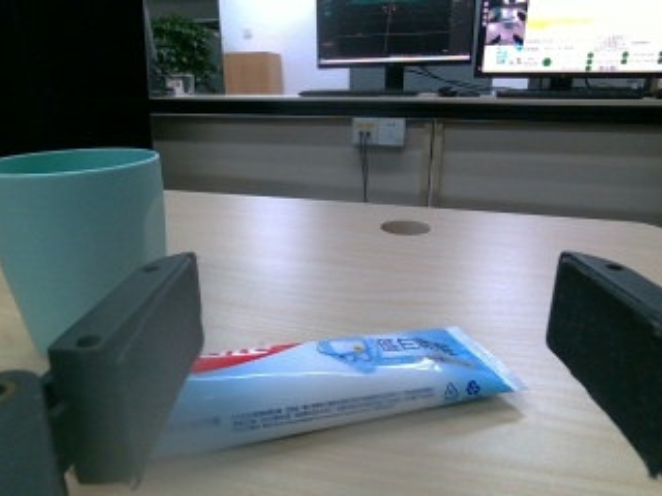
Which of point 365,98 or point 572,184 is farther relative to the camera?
point 572,184

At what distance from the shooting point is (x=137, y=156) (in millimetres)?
266

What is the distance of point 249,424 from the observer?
16.9 centimetres

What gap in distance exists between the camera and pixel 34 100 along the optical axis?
1.243 metres

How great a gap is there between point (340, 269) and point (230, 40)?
3.036 metres

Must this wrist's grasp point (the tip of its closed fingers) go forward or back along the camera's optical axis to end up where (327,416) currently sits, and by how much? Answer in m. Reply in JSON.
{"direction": "forward", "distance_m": 0.066}

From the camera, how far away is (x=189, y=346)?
0.297 ft

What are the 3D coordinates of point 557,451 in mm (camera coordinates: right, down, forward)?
(89, 80, 175)

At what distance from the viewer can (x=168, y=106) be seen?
4.943ft

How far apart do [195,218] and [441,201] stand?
1107 mm

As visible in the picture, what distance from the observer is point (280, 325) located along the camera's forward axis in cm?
27.2

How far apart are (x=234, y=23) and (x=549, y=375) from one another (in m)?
3.186

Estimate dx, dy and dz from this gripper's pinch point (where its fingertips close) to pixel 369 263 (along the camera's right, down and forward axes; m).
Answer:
(0.021, 0.006, 0.250)

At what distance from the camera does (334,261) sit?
0.366m

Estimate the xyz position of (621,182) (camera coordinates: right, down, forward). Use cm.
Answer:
(85.0, -19.1, 129.5)

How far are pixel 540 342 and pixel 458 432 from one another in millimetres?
94

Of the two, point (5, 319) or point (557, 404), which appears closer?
point (557, 404)

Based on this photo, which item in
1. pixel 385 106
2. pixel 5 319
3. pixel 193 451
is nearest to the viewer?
pixel 193 451

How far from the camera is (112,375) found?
2.42 inches

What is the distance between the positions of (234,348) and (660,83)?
66.04 inches

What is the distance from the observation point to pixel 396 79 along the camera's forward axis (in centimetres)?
178.9

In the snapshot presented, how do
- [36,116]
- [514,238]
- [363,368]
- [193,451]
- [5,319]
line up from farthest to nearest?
[36,116] > [514,238] > [5,319] > [363,368] > [193,451]

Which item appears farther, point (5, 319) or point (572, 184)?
point (572, 184)

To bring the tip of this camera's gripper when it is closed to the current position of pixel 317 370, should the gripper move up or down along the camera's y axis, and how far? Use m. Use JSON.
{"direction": "down", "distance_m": 0.044}

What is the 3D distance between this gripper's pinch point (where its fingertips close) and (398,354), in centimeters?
10.2

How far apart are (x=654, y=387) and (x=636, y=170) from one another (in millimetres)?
1482

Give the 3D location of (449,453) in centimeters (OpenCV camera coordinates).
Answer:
(4.7, 8.1, 17.6)
